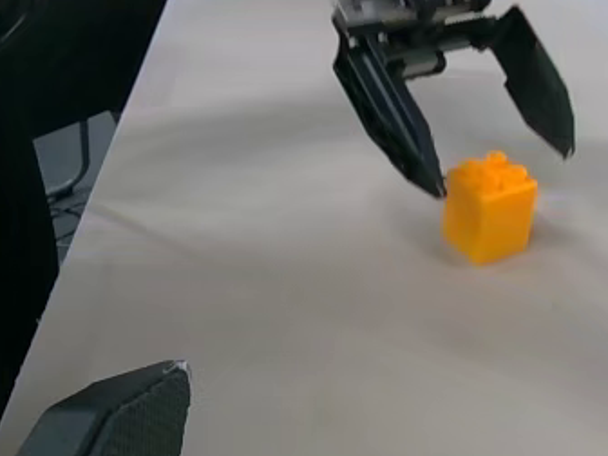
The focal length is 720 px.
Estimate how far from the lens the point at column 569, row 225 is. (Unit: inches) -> About 13.7in
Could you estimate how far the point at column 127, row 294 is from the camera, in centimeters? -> About 32.0cm
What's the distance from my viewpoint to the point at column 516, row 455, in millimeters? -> About 233mm
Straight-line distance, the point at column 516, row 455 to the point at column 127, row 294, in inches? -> About 7.1in
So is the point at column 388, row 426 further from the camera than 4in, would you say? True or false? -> True
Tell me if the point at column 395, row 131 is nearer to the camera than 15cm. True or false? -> False
